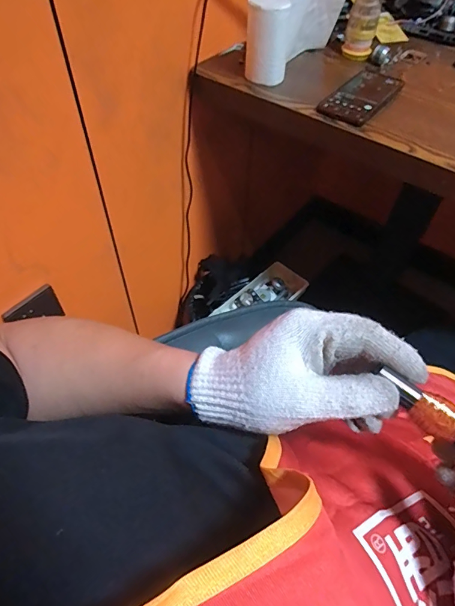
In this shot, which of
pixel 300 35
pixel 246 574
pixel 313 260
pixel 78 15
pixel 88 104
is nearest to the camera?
pixel 246 574

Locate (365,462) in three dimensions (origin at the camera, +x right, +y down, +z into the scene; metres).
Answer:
(0.107, 0.124, 0.310)

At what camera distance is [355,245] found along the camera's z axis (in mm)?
1212

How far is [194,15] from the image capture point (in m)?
0.577

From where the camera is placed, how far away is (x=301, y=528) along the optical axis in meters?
0.174

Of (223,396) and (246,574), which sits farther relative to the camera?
(223,396)

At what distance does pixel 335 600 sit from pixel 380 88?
2.118 ft

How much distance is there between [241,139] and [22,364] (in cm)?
65.6

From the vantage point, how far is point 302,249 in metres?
1.286

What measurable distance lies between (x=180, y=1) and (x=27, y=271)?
447mm

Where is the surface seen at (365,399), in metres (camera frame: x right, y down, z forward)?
(0.088, 0.061, 0.255)

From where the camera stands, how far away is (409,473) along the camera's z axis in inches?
12.25

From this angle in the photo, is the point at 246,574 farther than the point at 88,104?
No

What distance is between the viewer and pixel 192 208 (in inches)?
32.76

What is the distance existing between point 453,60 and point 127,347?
74.0 centimetres

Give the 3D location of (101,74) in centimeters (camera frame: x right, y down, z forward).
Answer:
(-16.2, -29.5, 52.1)

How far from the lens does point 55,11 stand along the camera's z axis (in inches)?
16.49

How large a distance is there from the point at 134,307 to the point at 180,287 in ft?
0.496

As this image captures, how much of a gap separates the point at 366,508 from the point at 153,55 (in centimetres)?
61.0

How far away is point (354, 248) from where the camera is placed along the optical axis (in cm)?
121.7

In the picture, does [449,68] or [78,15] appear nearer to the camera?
[78,15]

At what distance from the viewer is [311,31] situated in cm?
65.6

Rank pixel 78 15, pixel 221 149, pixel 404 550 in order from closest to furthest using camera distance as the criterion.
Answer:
pixel 404 550, pixel 78 15, pixel 221 149
